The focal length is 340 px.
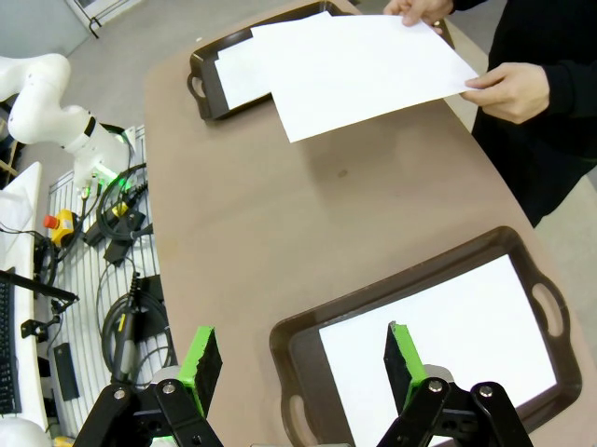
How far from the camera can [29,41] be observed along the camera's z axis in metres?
2.438

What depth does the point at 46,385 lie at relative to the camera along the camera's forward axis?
25.69 inches

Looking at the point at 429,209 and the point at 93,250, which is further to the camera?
the point at 93,250

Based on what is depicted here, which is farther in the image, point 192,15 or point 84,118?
point 192,15

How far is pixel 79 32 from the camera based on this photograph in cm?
271.9

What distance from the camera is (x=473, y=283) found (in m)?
0.392

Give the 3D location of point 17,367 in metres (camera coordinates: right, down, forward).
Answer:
(-0.707, 0.345, 0.617)

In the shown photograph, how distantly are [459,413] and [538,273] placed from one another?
0.389 meters

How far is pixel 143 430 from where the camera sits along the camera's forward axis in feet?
0.293

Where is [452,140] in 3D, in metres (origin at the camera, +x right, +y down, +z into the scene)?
(0.237, -0.138, 0.447)

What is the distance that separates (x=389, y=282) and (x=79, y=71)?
11.324 ft

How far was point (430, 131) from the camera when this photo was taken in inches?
18.15

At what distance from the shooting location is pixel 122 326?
55.2 centimetres

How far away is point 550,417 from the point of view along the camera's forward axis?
0.966 ft

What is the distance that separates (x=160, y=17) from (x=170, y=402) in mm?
3072

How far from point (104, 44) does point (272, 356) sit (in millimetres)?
3460

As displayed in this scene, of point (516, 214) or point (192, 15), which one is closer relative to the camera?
point (516, 214)

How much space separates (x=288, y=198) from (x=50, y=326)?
72.9cm

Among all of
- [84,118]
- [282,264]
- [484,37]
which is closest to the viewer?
[282,264]

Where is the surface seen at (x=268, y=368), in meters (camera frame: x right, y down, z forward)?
(-0.030, 0.177, 0.425)

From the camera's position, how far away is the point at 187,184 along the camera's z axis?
1.857 ft

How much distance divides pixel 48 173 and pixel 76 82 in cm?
115.8

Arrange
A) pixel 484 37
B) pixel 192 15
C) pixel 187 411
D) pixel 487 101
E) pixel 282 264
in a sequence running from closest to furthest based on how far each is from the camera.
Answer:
pixel 187 411
pixel 487 101
pixel 282 264
pixel 484 37
pixel 192 15
